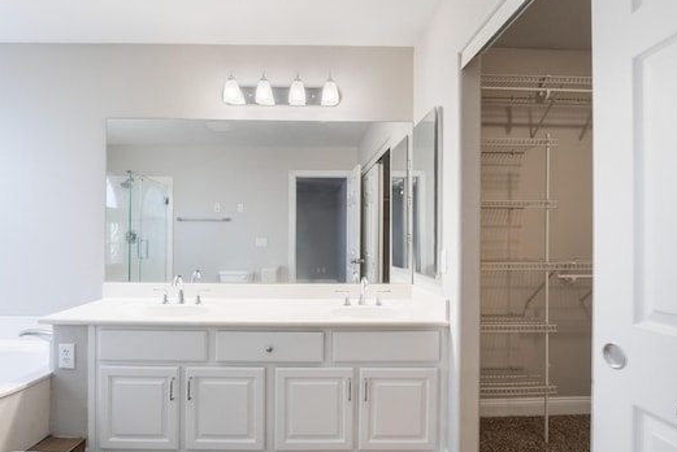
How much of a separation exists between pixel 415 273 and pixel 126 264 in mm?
1866

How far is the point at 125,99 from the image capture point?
223 centimetres

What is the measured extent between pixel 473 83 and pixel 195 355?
1.88 metres

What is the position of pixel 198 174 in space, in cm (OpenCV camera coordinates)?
(-93, -33, 228)

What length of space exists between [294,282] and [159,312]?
0.84 meters

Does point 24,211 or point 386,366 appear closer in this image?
point 386,366

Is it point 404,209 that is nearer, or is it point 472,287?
point 472,287

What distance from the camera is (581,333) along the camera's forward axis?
255 cm

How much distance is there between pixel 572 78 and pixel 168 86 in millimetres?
2581

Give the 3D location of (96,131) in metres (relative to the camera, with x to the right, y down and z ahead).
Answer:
(-1.57, -0.61, 2.21)

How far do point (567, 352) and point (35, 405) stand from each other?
3199mm

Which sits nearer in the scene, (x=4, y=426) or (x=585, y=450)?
(x=4, y=426)

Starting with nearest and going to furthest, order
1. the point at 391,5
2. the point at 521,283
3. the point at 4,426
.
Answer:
the point at 4,426
the point at 391,5
the point at 521,283

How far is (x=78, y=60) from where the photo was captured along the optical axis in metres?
2.21

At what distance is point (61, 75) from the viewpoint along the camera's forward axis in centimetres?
219

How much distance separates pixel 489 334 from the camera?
8.04 feet

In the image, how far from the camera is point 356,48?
94.2 inches

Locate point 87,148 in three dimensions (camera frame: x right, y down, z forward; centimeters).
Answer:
(-163, -50, 220)

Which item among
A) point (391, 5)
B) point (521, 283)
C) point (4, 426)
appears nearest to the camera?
point (4, 426)

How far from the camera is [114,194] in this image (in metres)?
2.21

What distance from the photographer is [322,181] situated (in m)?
2.38

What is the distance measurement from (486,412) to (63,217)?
311 cm

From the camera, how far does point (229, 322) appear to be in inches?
67.3
